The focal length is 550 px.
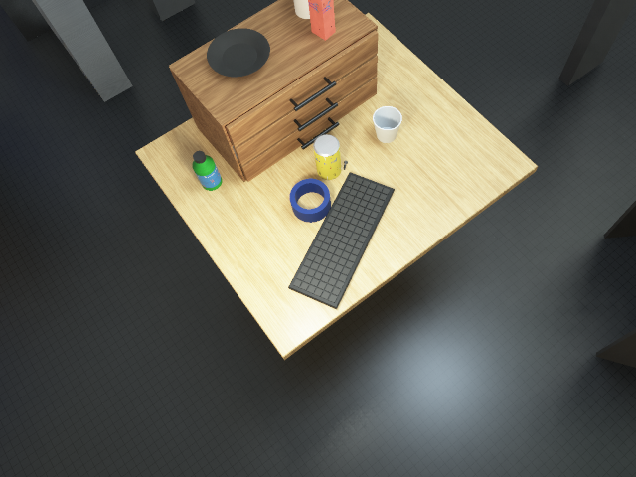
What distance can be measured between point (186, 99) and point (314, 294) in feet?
1.991

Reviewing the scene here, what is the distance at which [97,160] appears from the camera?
2331 mm

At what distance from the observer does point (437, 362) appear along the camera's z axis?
1.860 metres

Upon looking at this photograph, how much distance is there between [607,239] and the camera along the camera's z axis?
1.994m

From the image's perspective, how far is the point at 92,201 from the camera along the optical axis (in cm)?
224.8

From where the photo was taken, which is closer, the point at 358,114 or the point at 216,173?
the point at 216,173

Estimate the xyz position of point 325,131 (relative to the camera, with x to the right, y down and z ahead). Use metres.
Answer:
(0.021, -0.288, 1.475)

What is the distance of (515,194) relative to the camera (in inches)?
82.90

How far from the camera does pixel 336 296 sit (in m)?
1.309

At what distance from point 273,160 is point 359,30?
15.69 inches

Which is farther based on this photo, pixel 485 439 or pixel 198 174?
pixel 485 439

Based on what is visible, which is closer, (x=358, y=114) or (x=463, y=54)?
(x=358, y=114)

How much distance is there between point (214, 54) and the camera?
4.389 feet

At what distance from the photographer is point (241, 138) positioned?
132.1 centimetres

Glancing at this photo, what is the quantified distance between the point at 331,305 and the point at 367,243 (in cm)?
18.3

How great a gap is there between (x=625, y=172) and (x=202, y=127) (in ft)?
5.410

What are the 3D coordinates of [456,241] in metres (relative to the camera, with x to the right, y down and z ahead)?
(0.525, 0.013, 2.042)
